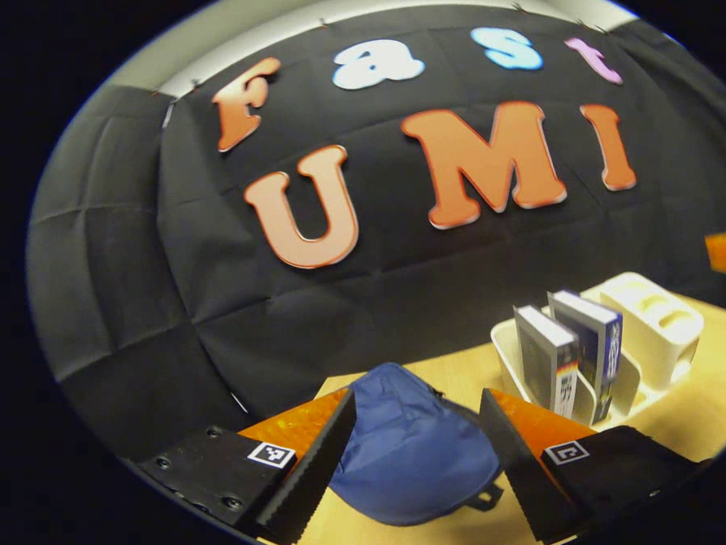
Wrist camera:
Which is closer to where the photo was taken from, the spot at pixel 549,270 or the spot at pixel 397,388?
Answer:
The spot at pixel 397,388 is nearer the lens.
How far back from the lens is the spot at pixel 244,412?
Answer:
Maybe 0.700 m.
From where this photo was taken, how far away is the spot at pixel 452,246?
Answer:
Close to 0.585 m.
What's the z-distance of the spot at pixel 478,361 from the camera?
Answer:
The depth is 0.618 m.
What's the distance to the spot at pixel 382,76 from the camera position?
Answer:
The spot at pixel 382,76 sits about 0.510 m away.
Estimate depth: the spot at pixel 533,117.
Answer:
The depth is 0.458 m.
The spot at pixel 452,246 from the spot at pixel 244,412, distance?
Answer:
Straight line: 0.886 m.
